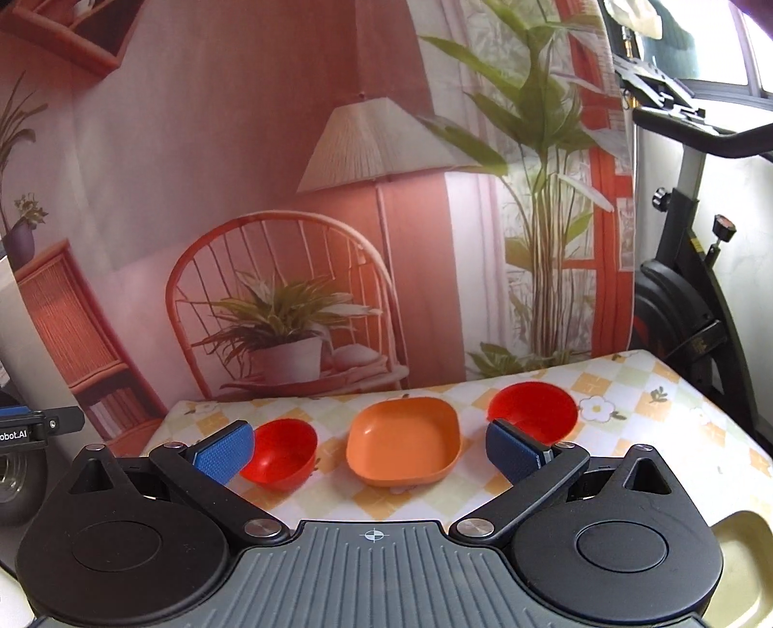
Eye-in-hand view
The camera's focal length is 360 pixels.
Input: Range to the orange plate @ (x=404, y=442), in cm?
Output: Close to 47.7 centimeters.
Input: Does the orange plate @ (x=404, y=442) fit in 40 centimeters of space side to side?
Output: Yes.
